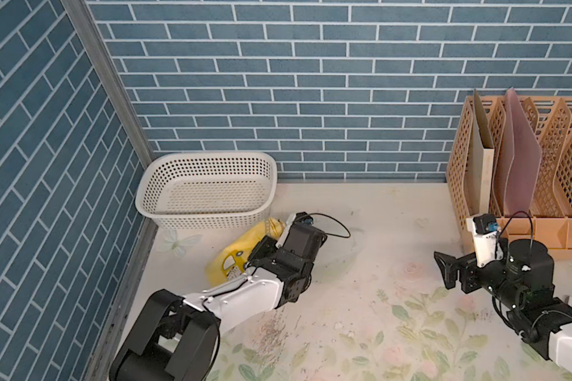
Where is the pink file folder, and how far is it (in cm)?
(518, 152), 93.7 cm
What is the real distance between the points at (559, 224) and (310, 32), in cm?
75.7
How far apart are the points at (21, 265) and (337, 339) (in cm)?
61.1
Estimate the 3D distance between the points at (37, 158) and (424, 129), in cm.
87.6
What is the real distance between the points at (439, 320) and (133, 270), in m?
0.782
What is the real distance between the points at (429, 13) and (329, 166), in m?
0.498
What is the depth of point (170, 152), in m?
1.175
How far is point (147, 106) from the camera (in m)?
1.066
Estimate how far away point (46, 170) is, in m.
0.792
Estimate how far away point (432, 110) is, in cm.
108.5
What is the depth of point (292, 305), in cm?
97.4
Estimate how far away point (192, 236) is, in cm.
110.0
